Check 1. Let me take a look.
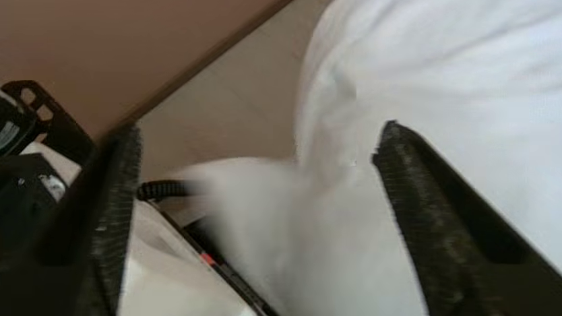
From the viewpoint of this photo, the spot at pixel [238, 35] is 124.4 cm away.
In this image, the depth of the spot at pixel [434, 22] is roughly 54.1 cm.
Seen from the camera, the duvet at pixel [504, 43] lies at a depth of 47.9 cm.
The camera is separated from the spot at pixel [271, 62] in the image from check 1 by 124.6 cm.
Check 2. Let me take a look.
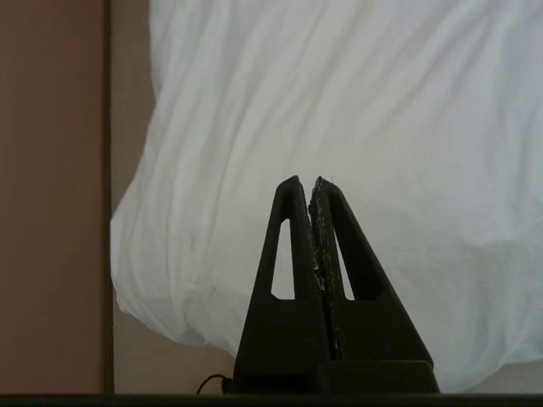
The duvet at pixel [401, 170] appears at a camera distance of 38.0 cm.
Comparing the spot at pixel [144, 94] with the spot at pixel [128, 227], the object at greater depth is the spot at pixel [144, 94].
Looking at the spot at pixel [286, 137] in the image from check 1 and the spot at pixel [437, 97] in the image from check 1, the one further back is the spot at pixel [286, 137] in the image from check 1.
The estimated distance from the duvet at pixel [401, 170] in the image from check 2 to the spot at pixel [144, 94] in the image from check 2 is 160.0 cm.
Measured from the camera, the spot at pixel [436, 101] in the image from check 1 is 49.1 cm away.
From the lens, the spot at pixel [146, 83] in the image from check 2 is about 174.5 cm away.
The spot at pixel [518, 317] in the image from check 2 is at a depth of 40.1 cm.
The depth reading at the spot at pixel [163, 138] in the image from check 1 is 115.6 cm.
